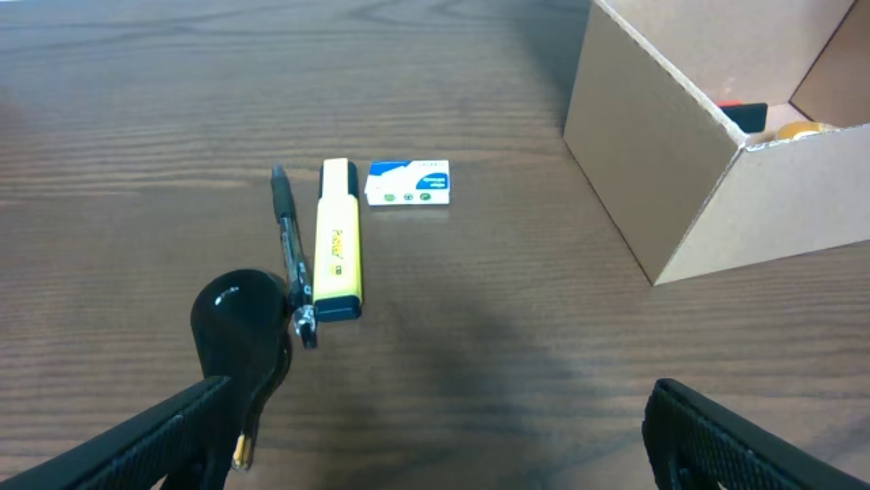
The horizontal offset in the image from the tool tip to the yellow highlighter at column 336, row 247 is 5.7 centimetres left.
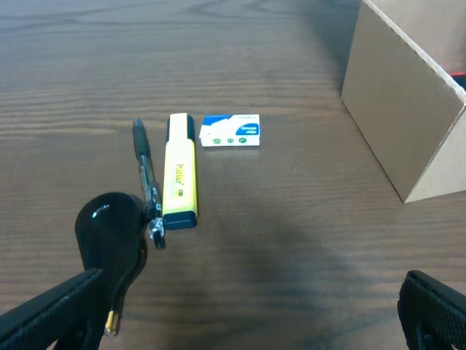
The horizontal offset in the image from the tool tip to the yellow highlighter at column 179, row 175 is 5.7 centimetres left.
